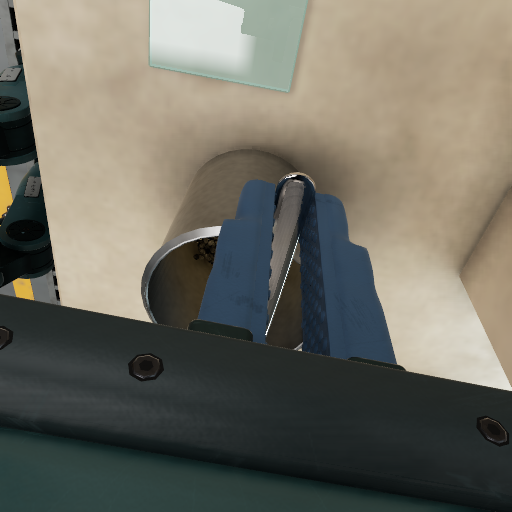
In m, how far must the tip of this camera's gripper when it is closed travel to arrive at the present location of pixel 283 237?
0.009

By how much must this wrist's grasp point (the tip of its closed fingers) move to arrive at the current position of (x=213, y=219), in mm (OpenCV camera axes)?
(-34, -4, 76)

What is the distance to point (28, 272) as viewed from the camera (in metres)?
0.931

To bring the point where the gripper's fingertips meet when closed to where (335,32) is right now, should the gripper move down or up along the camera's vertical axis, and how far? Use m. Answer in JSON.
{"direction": "up", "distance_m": 0.117}

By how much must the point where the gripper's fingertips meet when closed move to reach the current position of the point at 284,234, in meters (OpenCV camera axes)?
(-0.001, 0.008, 0.001)

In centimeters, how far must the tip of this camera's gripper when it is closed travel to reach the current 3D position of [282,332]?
14.5

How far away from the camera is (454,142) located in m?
0.289

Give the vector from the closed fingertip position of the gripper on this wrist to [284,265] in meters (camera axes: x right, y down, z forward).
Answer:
(-0.001, 0.019, 0.008)

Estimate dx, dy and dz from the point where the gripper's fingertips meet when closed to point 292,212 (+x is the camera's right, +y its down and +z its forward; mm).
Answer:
(1, 1, -5)

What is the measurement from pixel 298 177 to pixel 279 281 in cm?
4.4

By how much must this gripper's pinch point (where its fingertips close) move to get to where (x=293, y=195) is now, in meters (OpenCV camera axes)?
(0.001, -0.004, -0.010)

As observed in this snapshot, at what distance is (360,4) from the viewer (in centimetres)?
24.6

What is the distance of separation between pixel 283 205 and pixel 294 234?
13mm

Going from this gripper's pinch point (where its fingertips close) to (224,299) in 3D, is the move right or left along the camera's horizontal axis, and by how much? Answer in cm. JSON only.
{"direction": "left", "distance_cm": 1.8}

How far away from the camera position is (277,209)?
14.6 centimetres

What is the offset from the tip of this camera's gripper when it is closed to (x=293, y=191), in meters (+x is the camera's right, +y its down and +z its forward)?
(0.001, -0.006, -0.011)

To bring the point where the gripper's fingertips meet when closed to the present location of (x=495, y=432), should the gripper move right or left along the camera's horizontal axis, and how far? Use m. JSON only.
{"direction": "right", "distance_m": 0.023}

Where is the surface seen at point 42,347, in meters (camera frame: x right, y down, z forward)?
(-0.029, 0.012, 0.059)

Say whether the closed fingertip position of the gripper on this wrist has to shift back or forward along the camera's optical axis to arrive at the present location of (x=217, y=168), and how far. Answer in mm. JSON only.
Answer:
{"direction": "forward", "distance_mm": 134}
